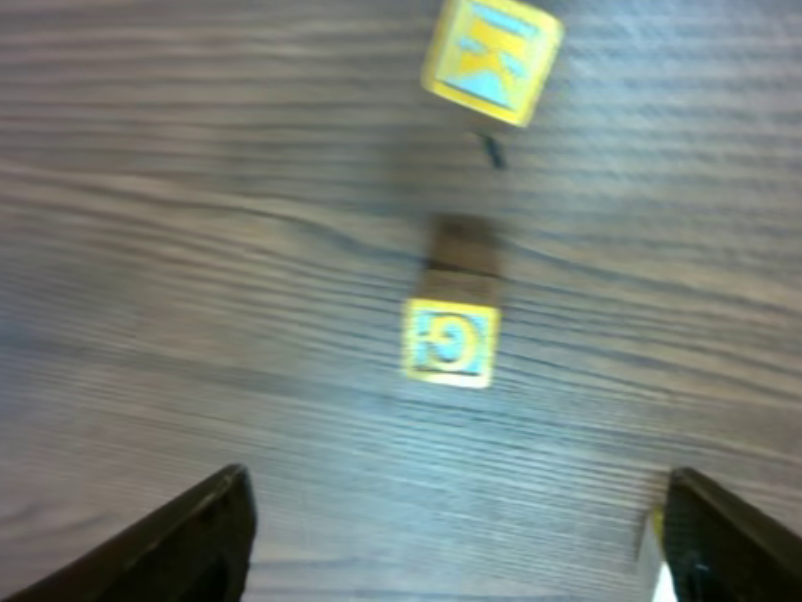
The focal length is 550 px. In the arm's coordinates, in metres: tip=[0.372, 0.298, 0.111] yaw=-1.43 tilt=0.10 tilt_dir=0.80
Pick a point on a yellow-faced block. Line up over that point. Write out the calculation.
Yellow-faced block: at (451, 311)
Where the gripper would land: (474, 310)
Error right in the image ≈ -0.006 m
Error up in the image ≈ -0.001 m
Image right, in the arm's axes = (cos(yaw), sin(yaw)) = (cos(-1.43), sin(-1.43)) = (0.140, -0.990)
Image up, in the arm's axes = (-sin(yaw), cos(yaw)) = (0.990, 0.140)
Move = error right × image right + error up × image up = -0.006 × (0.140, -0.990) + (-0.001) × (0.990, 0.140) = (-0.002, 0.006) m
Goal = tip + move = (0.372, 0.298) + (-0.002, 0.006) = (0.370, 0.304) m
Length of the move = √((-0.002)² + 0.006²) = 0.006 m
Lined up before the move (within 0.02 m)? 0.006 < 0.02, so yes
